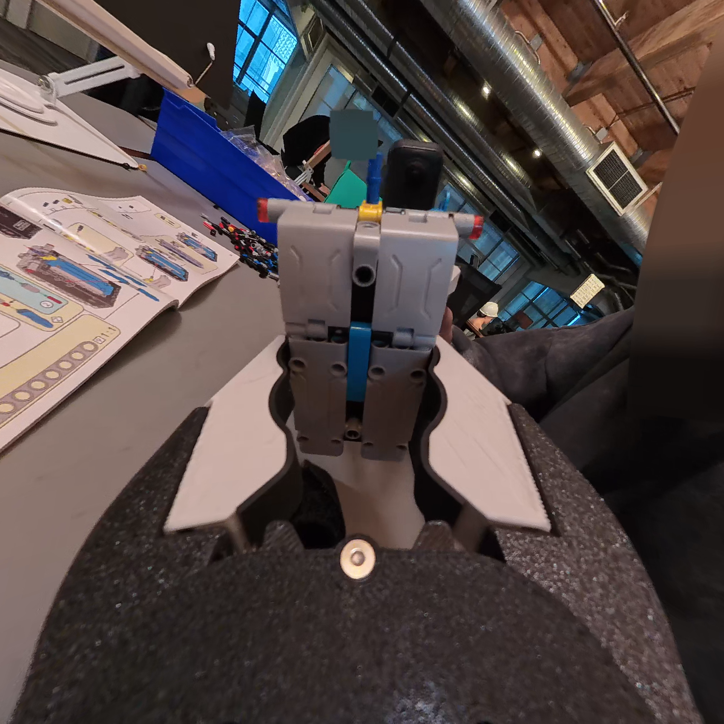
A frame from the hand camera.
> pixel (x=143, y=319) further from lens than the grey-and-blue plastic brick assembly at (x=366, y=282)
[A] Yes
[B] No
A
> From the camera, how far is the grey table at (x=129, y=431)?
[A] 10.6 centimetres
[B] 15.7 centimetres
B
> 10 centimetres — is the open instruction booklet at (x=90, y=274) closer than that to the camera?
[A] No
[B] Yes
A
